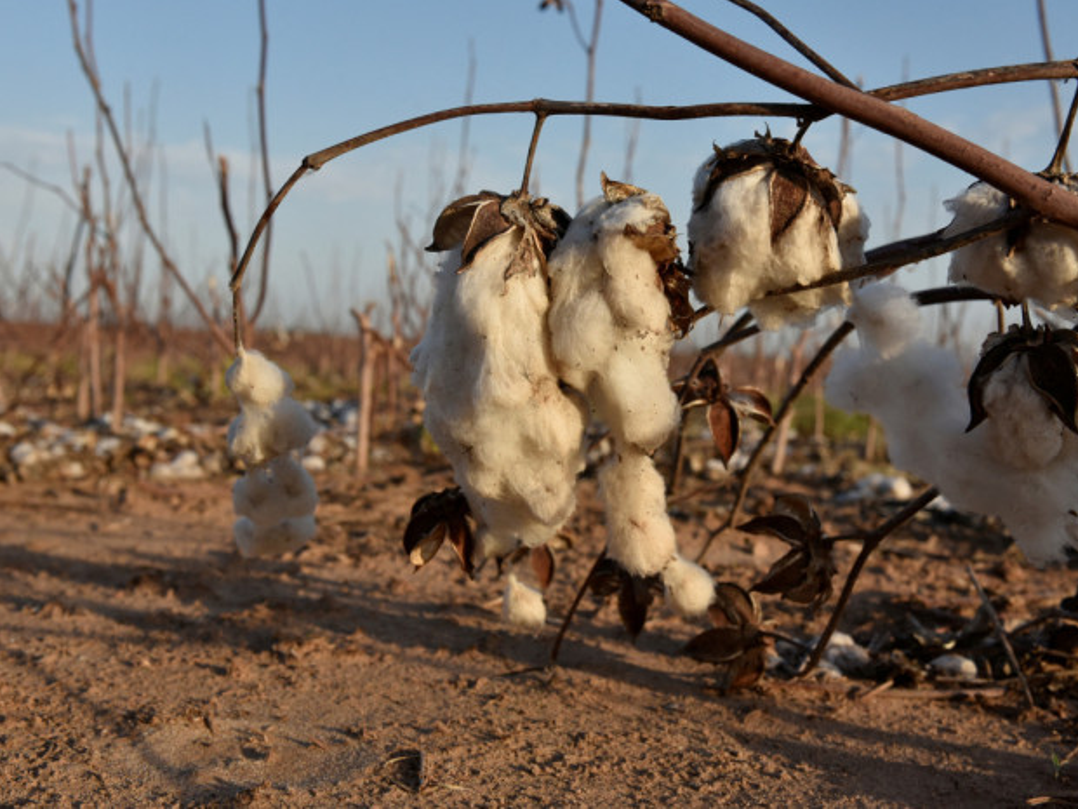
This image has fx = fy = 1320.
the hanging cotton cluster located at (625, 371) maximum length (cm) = 12.5
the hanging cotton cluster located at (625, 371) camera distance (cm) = 38.1
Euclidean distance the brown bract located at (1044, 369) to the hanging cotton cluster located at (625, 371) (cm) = 13.0
